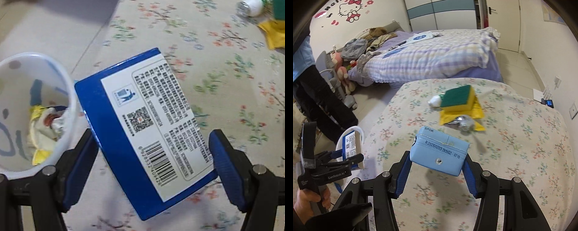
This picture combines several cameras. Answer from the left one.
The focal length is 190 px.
**Question:** Could you estimate how much farther the small white bottle located at (252, 6) is from the camera than the dark blue carton located at (144, 129)?
(1) 5.2 centimeters
(2) 18.2 centimeters
(3) 7.9 centimeters
(4) 12.0 centimeters
**Answer:** 4

**Question:** depth from camera for the white bin located at (23, 112)
(1) 53.9 centimeters
(2) 33.8 centimeters
**Answer:** 2

**Question:** What depth does the camera see the table located at (222, 76) at?
(1) 21.5 centimeters
(2) 39.3 centimeters
**Answer:** 1

**Question:** depth check: point (92, 181) beyond point (205, 13)?
(1) Yes
(2) No
**Answer:** 2

**Question:** What's the spatial distance between the white bin located at (23, 112) and the dark blue carton located at (144, 129)?
(1) 16.1 centimeters
(2) 34.2 centimeters
(3) 3.6 centimeters
(4) 7.6 centimeters
**Answer:** 2

**Question:** Quick one: point (220, 45) or point (8, 53), which is farther out from the camera?
(1) point (8, 53)
(2) point (220, 45)
**Answer:** 1

**Question:** What's the depth of point (183, 128) in this frame?
(1) 15.3 centimeters
(2) 10.6 centimeters
(3) 21.9 centimeters
**Answer:** 2

**Question:** What is the direct line distance between point (220, 45) and the small white bottle located at (252, 6)?
(1) 9.8 centimeters
(2) 53.7 centimeters
(3) 30.4 centimeters
(4) 17.2 centimeters
**Answer:** 1

